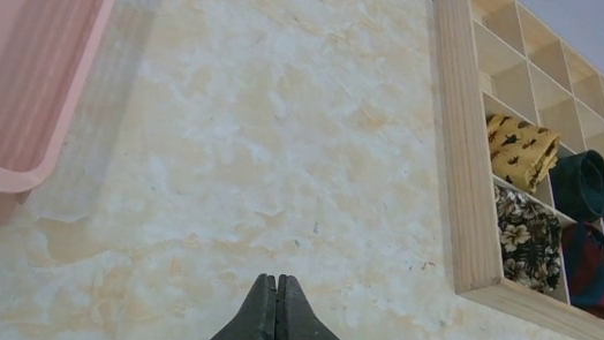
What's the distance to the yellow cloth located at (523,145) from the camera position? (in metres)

0.515 metres

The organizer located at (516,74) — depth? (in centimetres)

63.7 centimetres

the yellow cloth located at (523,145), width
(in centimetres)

7.1 centimetres

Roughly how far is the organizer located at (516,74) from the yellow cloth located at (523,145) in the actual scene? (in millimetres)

173 millimetres

